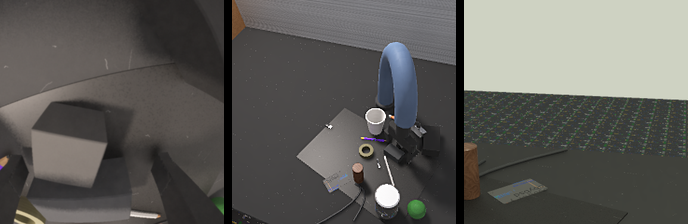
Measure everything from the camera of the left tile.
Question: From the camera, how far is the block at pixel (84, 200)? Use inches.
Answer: 2.7 inches

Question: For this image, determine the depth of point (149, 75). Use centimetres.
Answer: 7.6 centimetres

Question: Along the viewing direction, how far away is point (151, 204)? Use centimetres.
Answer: 13.5 centimetres

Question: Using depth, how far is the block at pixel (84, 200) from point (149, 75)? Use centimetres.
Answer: 7.8 centimetres

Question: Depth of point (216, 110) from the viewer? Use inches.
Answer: 3.6 inches

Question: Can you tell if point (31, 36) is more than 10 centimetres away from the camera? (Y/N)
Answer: N

